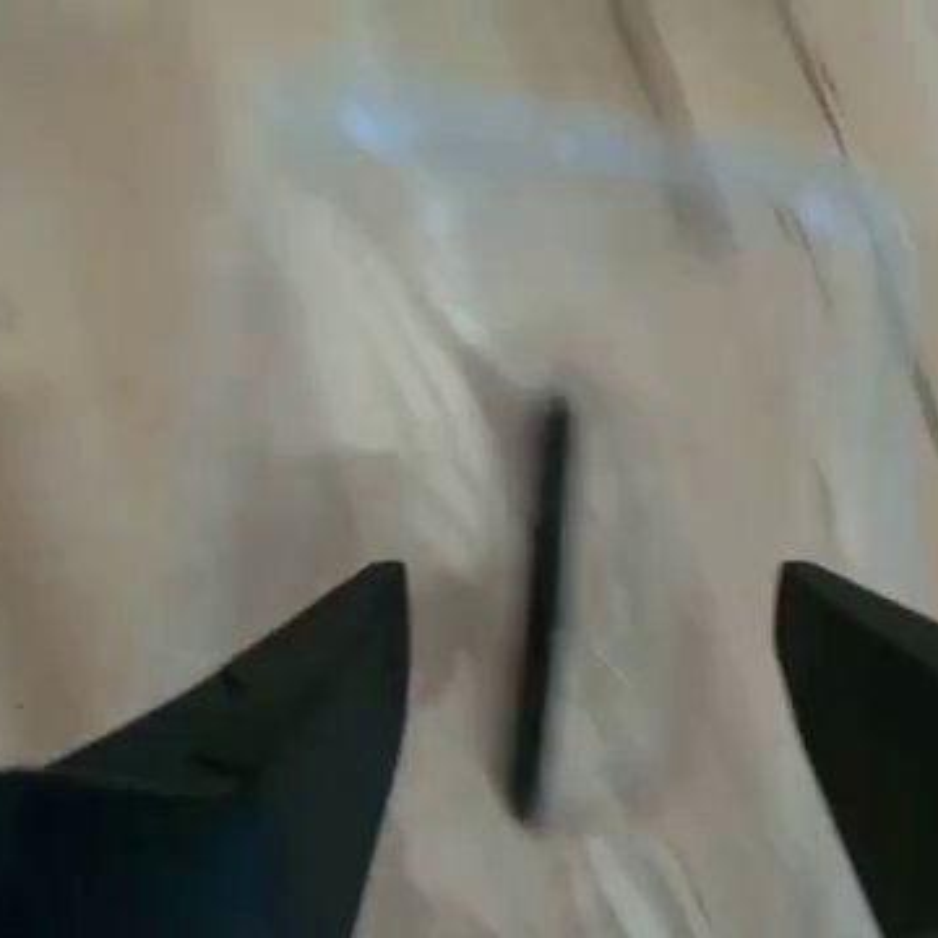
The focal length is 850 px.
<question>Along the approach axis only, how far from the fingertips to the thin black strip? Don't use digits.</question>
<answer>eighty-eight millimetres</answer>
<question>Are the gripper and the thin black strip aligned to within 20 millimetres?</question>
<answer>no</answer>
